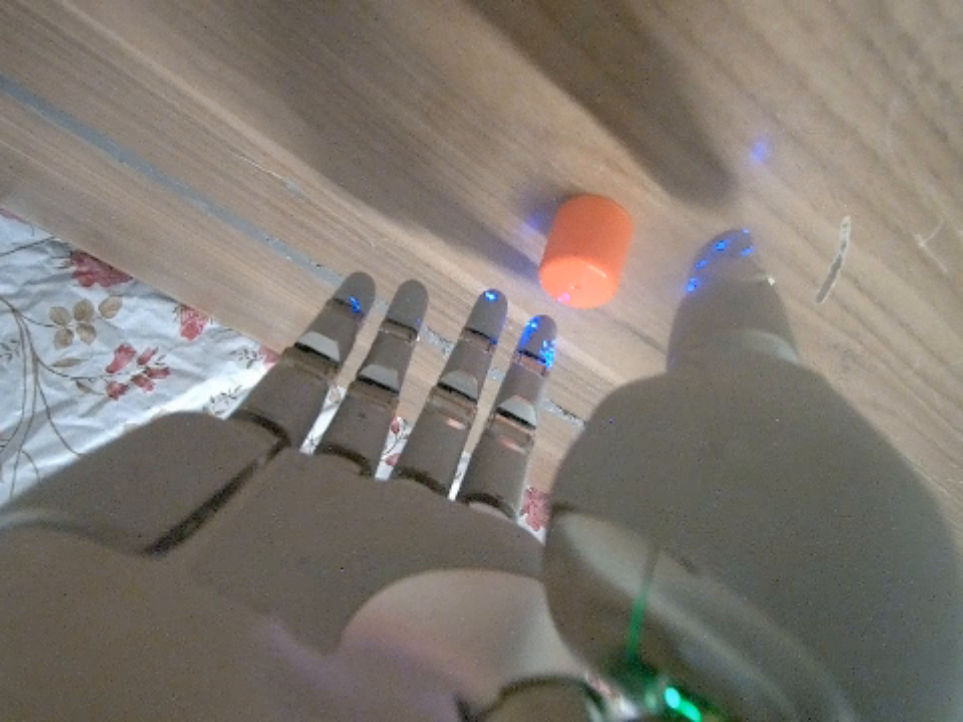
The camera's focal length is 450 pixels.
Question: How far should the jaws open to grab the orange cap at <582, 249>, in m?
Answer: ~0.026 m

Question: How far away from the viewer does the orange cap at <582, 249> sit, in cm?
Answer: ~14.4 cm

